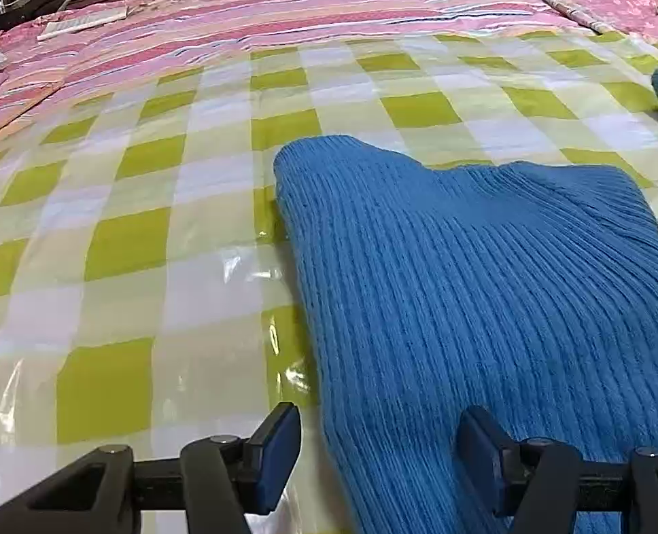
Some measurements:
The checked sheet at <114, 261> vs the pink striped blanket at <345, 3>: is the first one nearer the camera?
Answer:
yes
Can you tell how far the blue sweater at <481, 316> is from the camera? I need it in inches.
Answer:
7.0
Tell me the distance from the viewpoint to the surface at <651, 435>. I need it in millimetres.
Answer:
140
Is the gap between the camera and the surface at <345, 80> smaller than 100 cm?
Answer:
yes
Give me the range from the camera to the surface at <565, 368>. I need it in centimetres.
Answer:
16.1
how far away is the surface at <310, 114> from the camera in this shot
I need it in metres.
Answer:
0.411
